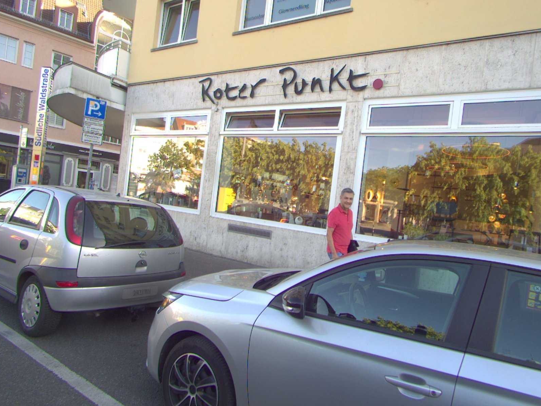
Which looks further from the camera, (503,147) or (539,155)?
(539,155)

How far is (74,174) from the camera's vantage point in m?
25.3

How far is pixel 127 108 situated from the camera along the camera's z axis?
10.5 metres

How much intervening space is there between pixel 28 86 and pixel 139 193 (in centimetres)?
1928

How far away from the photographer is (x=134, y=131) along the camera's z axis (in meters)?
10.3

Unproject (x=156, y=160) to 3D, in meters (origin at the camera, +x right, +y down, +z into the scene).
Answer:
(-3.74, -1.33, 11.23)

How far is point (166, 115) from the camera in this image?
376 inches

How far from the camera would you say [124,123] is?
12.5m

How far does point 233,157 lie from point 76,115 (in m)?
7.14

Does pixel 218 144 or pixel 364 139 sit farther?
pixel 218 144

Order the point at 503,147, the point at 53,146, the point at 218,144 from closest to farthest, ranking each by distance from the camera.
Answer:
1. the point at 503,147
2. the point at 218,144
3. the point at 53,146

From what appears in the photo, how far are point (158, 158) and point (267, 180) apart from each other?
1904cm

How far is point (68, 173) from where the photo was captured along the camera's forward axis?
25.0 metres

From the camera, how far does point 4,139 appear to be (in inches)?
899

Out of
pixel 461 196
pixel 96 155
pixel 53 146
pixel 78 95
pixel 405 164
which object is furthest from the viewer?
pixel 96 155

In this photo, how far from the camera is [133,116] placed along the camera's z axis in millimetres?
10360

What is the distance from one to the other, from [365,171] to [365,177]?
0.12 m

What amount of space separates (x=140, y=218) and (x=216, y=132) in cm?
482

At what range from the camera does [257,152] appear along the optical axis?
14.2 m

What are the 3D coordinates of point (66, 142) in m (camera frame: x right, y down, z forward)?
(-14.54, -4.17, 24.88)

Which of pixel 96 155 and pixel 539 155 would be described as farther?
pixel 96 155

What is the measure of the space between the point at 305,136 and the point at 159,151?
241 inches

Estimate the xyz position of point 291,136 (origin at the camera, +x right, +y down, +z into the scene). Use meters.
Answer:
(0.46, -1.38, 7.22)
